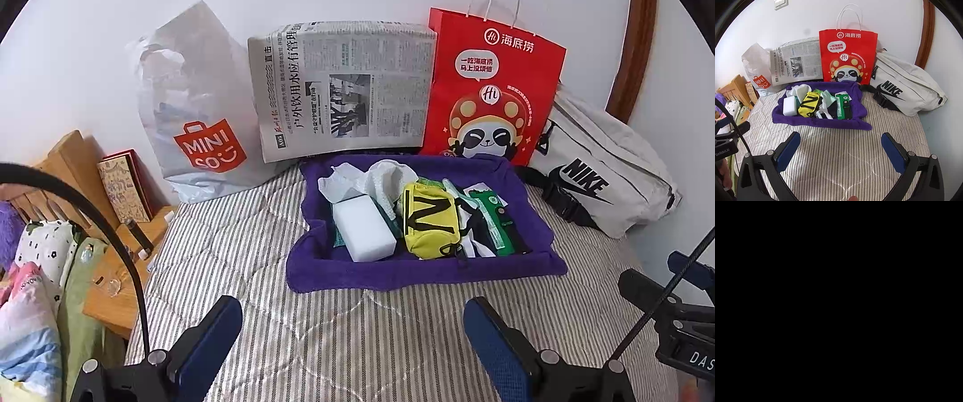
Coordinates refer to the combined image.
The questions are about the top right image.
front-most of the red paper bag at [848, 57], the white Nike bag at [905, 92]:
the white Nike bag
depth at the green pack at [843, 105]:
0.378 m
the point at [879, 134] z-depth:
0.308 m
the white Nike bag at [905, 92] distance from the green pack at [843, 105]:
0.254 m
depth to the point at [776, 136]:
0.298 m
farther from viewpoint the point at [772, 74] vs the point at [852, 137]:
the point at [772, 74]
